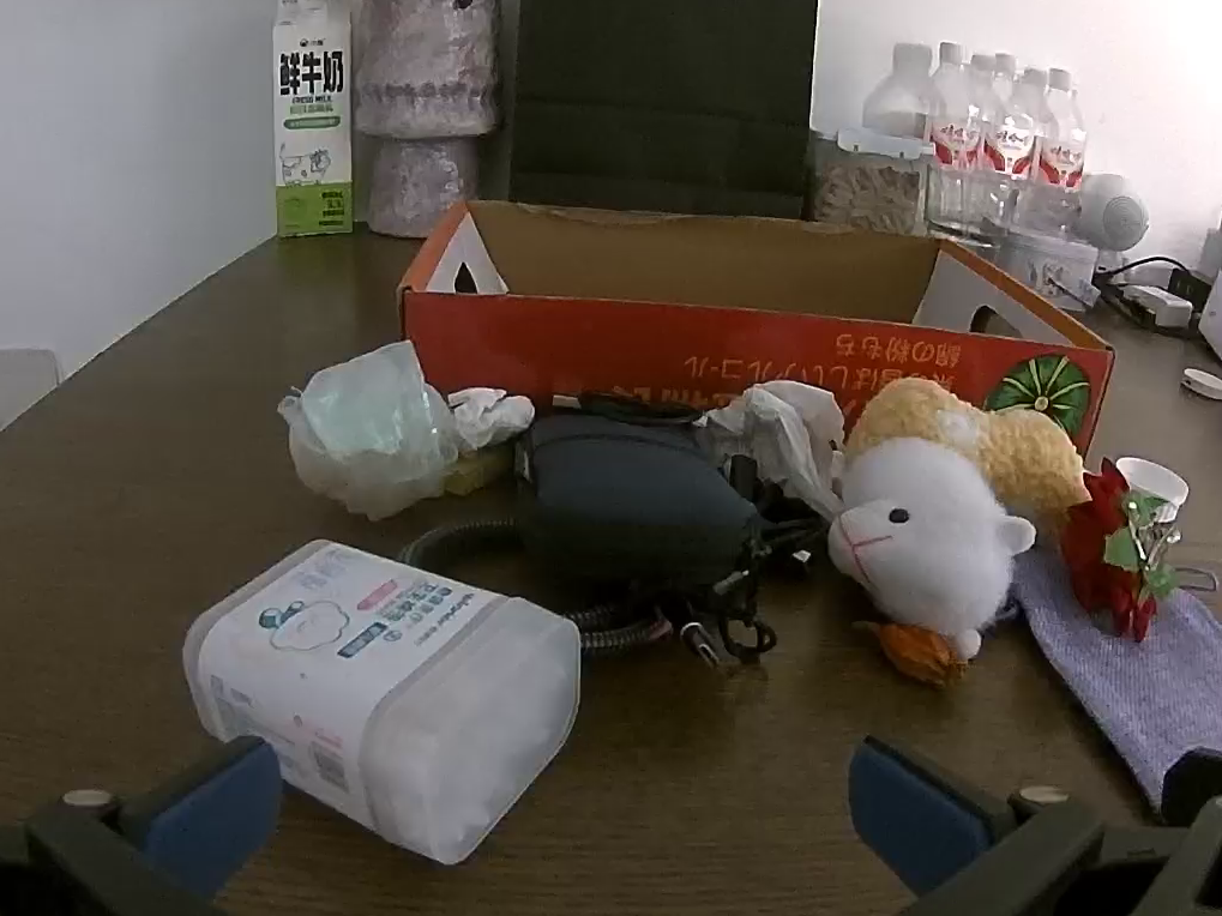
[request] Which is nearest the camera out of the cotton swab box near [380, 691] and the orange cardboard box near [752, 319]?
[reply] cotton swab box
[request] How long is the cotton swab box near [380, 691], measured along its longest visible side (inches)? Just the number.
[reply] 3.7
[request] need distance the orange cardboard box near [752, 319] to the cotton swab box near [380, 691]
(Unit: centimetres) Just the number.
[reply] 23.6
